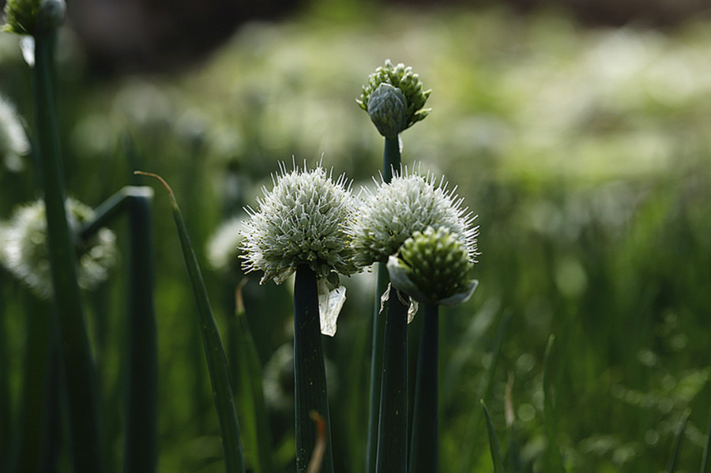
1. I want to know how far the point at (x=29, y=5) is from the camera.
(A) 823 millimetres
(B) 482 millimetres
B
2. Tell me the distance from the camera to the green seed pod at (x=433, y=268).
(A) 239 millimetres
(B) 383 millimetres
B
3. At what distance from the camera does the spherical flower umbel at (x=409, y=217) appear?
(A) 221 millimetres
(B) 759 millimetres
(C) 409 millimetres
C
4. Camera-to-point at (x=398, y=335) range?
(A) 418 millimetres
(B) 844 millimetres
A
5. distance from camera to the point at (x=291, y=256)?
(A) 423 millimetres
(B) 244 millimetres
(C) 141 millimetres
A
